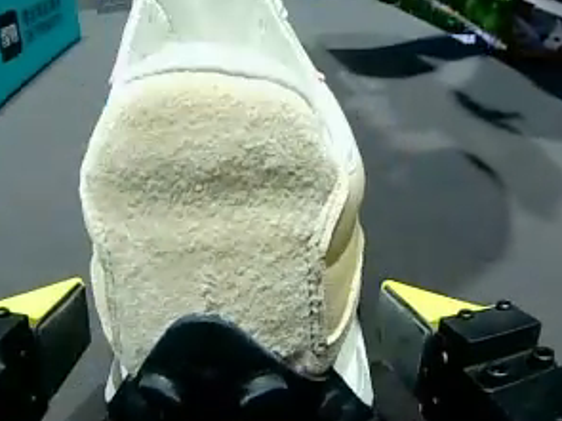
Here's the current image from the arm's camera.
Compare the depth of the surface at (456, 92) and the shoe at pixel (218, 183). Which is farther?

The surface at (456, 92).

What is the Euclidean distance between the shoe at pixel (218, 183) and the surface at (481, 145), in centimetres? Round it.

~25 centimetres.

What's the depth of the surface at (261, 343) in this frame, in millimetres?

~85 millimetres.

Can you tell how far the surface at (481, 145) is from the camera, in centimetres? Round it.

~27 centimetres.

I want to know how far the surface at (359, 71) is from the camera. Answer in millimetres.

~398 millimetres.

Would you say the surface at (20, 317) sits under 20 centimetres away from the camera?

Yes.

